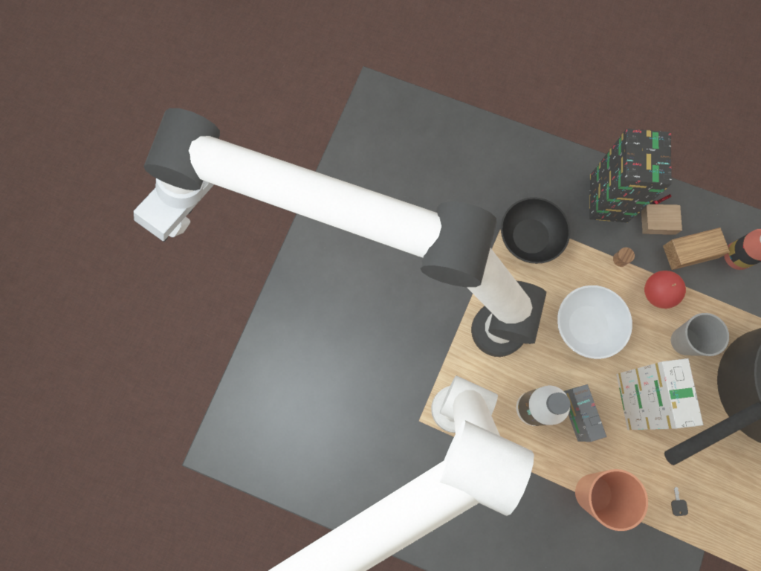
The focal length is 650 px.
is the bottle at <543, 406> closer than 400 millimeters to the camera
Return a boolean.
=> false
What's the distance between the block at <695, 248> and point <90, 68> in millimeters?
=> 1848
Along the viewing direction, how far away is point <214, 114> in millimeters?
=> 2024
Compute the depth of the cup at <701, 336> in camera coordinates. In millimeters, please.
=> 1068
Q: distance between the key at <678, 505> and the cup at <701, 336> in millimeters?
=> 270
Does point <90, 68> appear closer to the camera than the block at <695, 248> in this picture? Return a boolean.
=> false
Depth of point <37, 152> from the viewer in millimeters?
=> 1997
